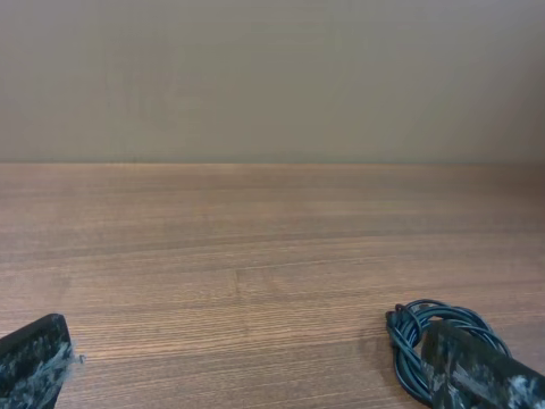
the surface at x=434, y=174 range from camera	0.682 m
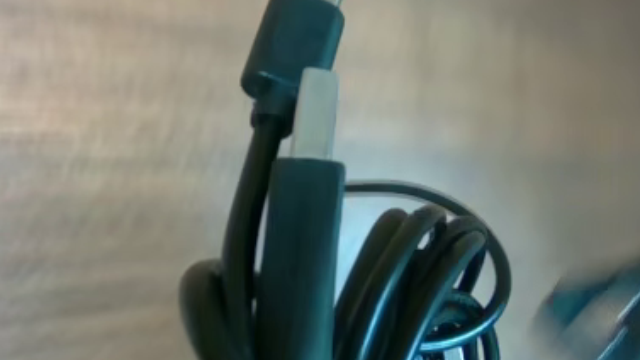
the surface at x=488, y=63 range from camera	0.417 m
